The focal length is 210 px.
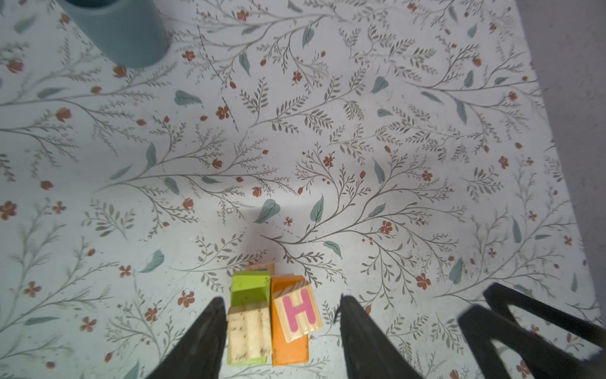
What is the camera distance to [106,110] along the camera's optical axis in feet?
0.799

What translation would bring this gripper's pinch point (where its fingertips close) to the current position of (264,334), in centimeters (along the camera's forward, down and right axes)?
(5.6, 4.6, -1.4)

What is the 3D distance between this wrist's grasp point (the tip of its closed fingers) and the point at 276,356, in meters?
0.099

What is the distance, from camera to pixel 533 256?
291 millimetres

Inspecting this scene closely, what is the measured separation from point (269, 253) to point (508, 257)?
0.322 metres

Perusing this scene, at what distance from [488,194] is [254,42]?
1.233 feet

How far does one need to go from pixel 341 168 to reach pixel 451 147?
16.9 centimetres

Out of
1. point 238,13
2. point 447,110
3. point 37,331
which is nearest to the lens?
point 37,331

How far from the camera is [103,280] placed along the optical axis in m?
0.218

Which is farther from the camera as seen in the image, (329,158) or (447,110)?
(447,110)

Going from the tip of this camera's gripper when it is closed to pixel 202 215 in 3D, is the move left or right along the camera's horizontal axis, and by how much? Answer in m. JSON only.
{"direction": "left", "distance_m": 0.093}

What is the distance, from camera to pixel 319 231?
0.256 meters

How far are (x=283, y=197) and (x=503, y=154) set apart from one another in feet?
1.084

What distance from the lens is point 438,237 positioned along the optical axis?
0.906 ft

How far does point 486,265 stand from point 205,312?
0.360 metres

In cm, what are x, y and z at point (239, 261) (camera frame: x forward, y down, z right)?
(23.9, 7.7, -5.2)

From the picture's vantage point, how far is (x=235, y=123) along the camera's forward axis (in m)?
0.262

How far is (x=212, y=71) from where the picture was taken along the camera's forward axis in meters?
0.268

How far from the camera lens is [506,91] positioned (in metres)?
0.328

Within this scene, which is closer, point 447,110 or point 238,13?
point 238,13

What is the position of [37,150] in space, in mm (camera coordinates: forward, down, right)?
(228, -37, -267)

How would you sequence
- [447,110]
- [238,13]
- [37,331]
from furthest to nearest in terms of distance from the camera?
[447,110] > [238,13] > [37,331]

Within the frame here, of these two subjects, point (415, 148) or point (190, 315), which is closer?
point (190, 315)

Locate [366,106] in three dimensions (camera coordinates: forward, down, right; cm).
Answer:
(29.1, -10.4, 11.1)

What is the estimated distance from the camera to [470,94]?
0.318 meters

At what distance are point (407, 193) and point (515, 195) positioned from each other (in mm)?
169

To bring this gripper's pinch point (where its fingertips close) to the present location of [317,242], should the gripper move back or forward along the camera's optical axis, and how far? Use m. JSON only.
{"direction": "forward", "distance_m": 0.160}
